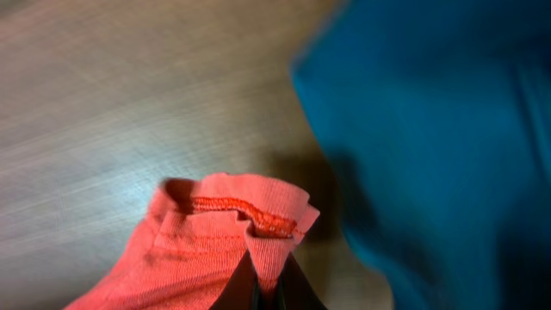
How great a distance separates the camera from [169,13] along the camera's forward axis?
17.7 centimetres

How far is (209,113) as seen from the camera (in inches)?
6.87

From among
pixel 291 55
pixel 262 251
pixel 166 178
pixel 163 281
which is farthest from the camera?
pixel 166 178

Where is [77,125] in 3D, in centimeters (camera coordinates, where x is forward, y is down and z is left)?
(19.5, -2.0, 13.8)

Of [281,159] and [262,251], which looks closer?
[262,251]

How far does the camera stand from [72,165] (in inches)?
7.79

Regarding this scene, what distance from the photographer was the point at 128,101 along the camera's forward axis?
186 mm

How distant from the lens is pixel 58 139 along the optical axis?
200 mm

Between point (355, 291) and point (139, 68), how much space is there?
19.4 centimetres

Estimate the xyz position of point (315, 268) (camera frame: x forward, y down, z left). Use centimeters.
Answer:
(16.4, 6.7, -2.5)

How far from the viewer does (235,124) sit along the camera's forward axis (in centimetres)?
17.1

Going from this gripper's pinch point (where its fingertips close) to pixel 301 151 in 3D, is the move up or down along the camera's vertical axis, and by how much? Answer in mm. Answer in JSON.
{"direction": "up", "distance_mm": 37}

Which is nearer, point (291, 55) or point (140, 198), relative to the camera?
point (291, 55)

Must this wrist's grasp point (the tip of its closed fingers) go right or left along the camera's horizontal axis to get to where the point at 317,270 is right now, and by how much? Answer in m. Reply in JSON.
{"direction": "right", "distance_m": 0.026}

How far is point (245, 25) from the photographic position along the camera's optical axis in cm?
16.7

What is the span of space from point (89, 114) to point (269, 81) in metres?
0.129

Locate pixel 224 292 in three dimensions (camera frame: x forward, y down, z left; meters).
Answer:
(0.062, 0.031, 0.011)

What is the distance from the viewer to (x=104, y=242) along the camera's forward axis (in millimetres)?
195

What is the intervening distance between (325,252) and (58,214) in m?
0.192

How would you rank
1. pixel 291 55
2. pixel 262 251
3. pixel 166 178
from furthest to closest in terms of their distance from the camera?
pixel 166 178, pixel 291 55, pixel 262 251

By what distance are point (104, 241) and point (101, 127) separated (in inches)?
3.16

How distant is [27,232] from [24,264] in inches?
1.01

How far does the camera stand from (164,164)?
18.3 cm

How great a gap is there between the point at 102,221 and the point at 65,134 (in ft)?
0.223

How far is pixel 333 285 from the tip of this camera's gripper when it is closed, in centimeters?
8.7

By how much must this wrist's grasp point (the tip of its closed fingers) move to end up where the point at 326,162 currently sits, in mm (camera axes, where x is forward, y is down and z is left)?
(66, -30, -31)

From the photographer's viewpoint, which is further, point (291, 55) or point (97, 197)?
point (97, 197)
